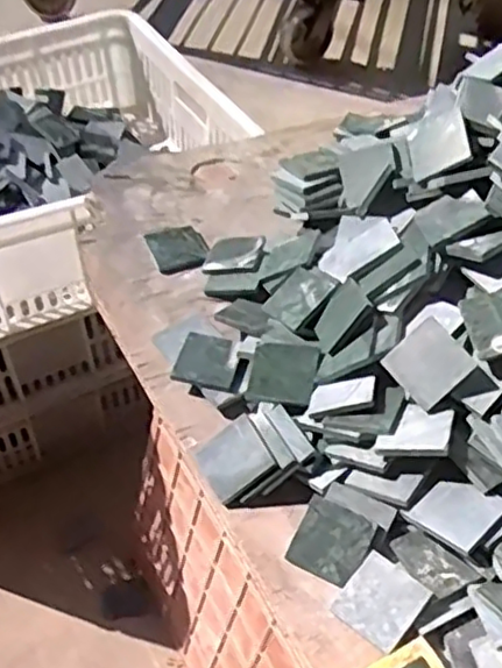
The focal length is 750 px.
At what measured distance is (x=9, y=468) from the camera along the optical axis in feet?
3.38

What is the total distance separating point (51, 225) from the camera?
2.625 ft

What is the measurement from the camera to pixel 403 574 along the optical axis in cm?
48.4

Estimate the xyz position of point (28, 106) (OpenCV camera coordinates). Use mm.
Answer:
(-279, -284, 1013)

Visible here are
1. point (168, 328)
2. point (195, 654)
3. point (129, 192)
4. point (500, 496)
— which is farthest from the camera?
point (195, 654)

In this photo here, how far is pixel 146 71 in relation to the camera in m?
1.10

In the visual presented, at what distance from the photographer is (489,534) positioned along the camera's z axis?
47.7 cm

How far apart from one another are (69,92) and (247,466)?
747 millimetres

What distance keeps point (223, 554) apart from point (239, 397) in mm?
252

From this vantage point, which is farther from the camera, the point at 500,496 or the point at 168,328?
the point at 168,328

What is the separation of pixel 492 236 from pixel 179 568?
1.803ft

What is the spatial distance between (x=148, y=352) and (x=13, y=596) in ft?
1.81

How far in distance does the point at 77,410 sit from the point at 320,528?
60.8 cm

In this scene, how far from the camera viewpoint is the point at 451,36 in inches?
79.47

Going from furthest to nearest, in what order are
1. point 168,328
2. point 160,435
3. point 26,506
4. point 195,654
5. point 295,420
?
point 26,506
point 195,654
point 160,435
point 168,328
point 295,420

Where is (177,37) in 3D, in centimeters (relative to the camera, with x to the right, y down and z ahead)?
(-15.8, -64.9, 176.5)

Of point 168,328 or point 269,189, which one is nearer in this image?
point 168,328

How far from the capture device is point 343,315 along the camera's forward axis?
0.58 metres

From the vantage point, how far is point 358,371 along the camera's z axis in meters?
0.56

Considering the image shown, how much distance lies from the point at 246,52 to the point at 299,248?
4.411 ft

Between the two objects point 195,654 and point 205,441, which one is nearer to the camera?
point 205,441

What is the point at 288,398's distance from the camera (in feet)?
1.87

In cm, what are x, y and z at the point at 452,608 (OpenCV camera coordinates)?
(13.3, 18.2, 47.5)
